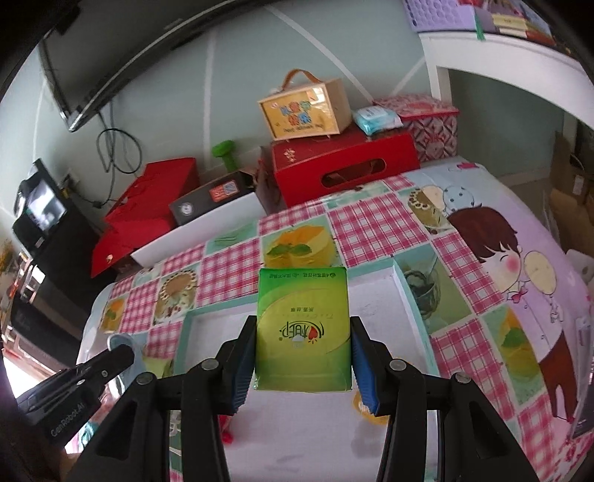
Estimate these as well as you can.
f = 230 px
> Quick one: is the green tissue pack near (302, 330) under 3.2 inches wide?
yes
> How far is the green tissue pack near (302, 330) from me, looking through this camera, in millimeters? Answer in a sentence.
The camera sees the green tissue pack near (302, 330) at a depth of 101 millimeters.
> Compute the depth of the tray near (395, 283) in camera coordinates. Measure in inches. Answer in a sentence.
The distance from the camera to the tray near (395, 283) is 9.7 inches.
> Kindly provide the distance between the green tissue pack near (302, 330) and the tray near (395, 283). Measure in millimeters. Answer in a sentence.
The tray near (395, 283) lies at a distance from the green tissue pack near (302, 330) of about 182 millimeters.
